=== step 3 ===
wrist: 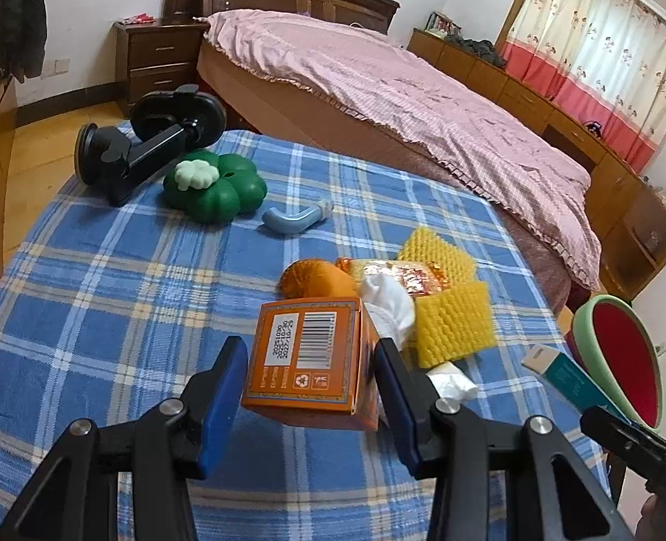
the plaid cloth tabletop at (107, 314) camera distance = 17.9 centimeters
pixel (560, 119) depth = 218.1 centimeters
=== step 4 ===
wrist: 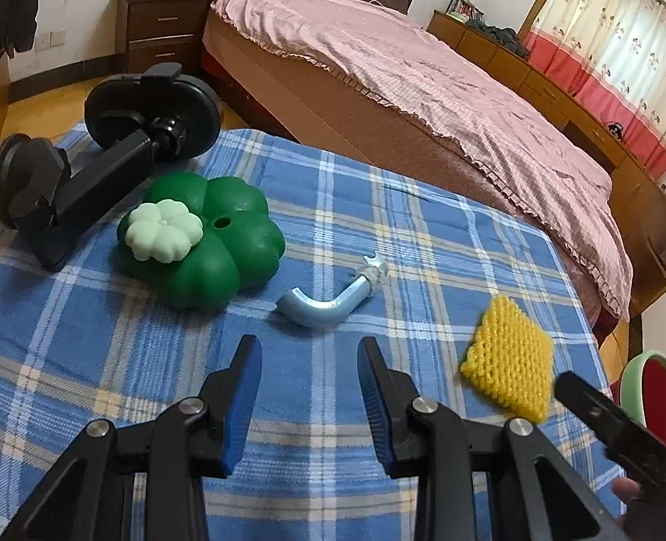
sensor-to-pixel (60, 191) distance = 12.1 centimeters
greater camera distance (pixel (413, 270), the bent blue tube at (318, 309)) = pixel (413, 270)
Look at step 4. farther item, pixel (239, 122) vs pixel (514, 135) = pixel (239, 122)
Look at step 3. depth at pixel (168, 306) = 20.0 centimeters
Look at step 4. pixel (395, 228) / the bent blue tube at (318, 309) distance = 11.7 centimeters
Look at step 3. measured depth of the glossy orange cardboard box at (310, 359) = 10.9 centimeters
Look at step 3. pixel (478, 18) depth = 249.0 centimeters
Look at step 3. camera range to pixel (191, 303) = 20.9 centimeters
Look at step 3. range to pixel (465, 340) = 23.0 centimeters
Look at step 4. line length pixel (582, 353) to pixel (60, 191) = 43.9 centimeters
